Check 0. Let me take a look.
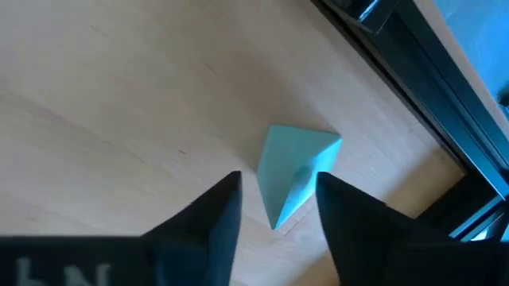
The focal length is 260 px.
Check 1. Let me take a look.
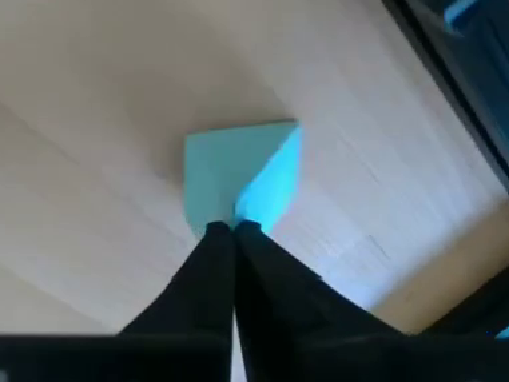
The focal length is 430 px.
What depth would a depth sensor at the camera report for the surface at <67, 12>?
About 113 mm
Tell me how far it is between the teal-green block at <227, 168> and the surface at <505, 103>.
About 93 mm
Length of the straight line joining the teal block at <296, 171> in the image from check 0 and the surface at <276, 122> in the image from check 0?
About 29 mm
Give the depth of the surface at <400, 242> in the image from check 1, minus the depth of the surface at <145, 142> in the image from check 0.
83 mm
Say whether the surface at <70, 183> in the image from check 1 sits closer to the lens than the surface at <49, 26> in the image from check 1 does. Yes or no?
No
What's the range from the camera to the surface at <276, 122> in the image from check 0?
About 133 mm
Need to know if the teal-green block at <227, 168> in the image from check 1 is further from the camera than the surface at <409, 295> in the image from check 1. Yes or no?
No
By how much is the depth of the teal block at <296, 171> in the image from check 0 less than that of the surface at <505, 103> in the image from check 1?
33 mm
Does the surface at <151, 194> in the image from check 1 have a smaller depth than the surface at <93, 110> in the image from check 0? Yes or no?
No
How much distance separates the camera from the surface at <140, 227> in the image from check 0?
About 141 mm
